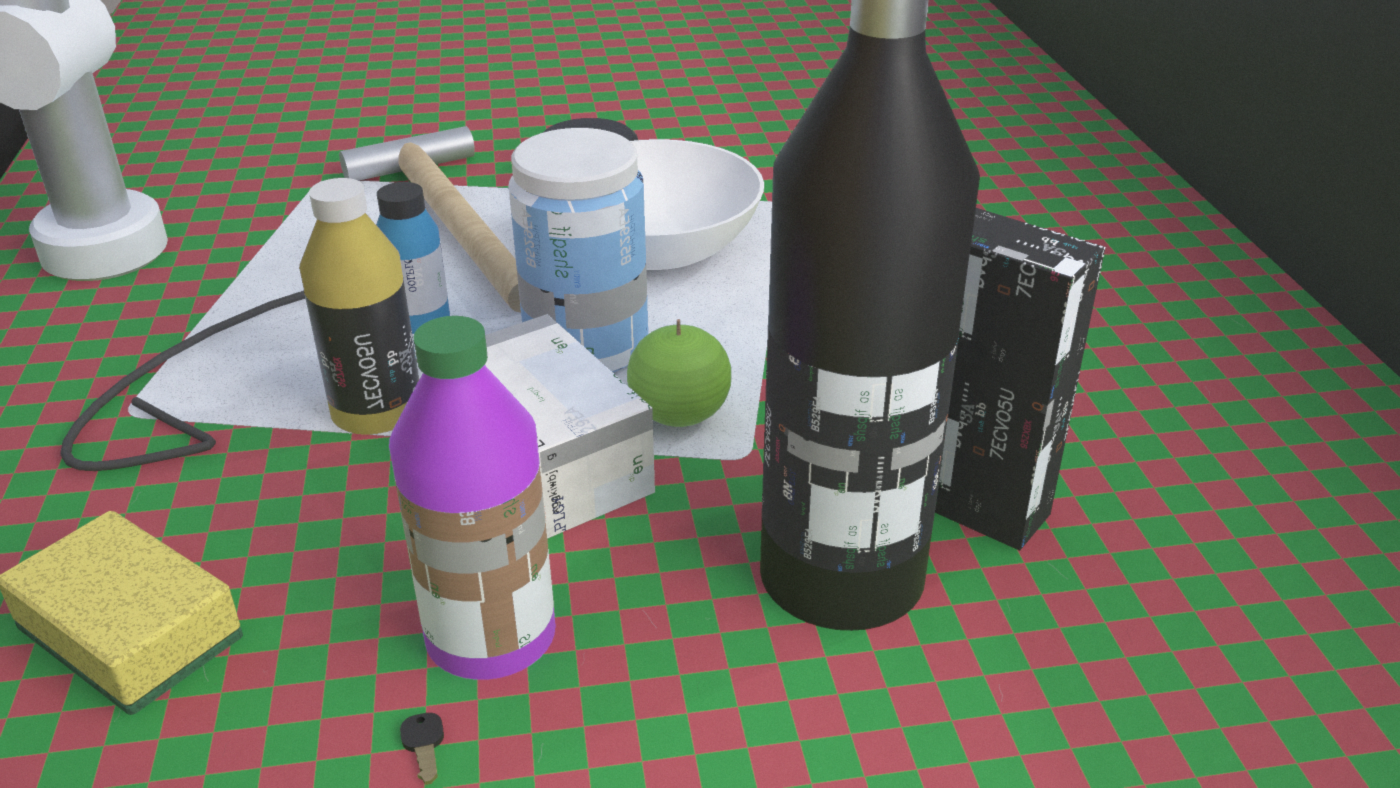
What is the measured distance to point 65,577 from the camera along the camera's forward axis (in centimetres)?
62.0

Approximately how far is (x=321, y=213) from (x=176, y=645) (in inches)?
9.70

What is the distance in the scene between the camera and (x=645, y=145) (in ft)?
3.29

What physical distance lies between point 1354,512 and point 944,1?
0.91 m

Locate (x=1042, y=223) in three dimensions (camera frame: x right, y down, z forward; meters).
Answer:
(0.271, -0.135, 0.999)

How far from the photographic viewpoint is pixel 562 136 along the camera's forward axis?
31.09 inches

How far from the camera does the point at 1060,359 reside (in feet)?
2.03

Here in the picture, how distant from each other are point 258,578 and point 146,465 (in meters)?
0.14

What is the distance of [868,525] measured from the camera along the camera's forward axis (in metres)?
0.60

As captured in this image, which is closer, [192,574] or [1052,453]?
[192,574]

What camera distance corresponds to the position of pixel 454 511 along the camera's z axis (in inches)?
21.68

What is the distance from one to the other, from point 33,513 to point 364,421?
0.19 meters

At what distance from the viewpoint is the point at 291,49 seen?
4.352ft

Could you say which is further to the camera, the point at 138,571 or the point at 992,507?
the point at 992,507

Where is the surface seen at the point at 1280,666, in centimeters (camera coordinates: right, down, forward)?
(28.4, 13.3, 61.7)

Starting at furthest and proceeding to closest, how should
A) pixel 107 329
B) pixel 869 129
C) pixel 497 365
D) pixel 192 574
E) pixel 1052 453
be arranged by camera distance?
pixel 107 329
pixel 497 365
pixel 1052 453
pixel 192 574
pixel 869 129

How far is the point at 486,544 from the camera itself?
1.850ft

